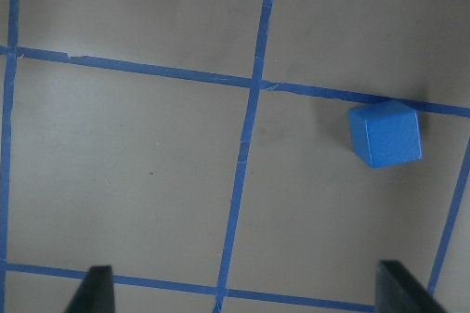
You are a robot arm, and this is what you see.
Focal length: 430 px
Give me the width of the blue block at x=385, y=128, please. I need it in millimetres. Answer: About 65 millimetres
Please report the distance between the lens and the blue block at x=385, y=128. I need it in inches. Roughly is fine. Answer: About 16 inches
